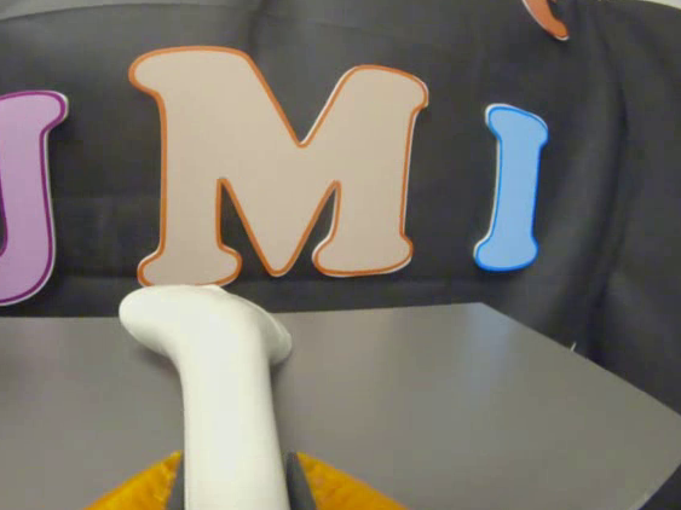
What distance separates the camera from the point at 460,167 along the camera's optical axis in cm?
53.5

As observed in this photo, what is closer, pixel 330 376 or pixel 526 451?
pixel 526 451

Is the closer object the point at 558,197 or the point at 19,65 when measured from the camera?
the point at 19,65

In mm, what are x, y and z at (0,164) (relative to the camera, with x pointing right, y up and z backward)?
(-360, 133, -309)

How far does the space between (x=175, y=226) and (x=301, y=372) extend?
0.851 feet

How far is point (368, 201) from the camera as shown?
49.1 cm

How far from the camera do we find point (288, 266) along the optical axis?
47.3 cm

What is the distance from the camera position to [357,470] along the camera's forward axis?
0.507 feet

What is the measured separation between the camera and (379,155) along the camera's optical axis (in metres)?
0.483

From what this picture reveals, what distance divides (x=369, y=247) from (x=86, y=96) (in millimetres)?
395

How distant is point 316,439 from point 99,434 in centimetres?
11.2

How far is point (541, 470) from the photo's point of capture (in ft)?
0.521

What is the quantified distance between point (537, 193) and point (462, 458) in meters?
0.562

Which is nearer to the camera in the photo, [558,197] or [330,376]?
[330,376]

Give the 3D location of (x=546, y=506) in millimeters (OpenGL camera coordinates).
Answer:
(107, -124, -129)

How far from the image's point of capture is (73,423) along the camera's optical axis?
15.5 cm

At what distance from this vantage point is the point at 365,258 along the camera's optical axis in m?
0.508
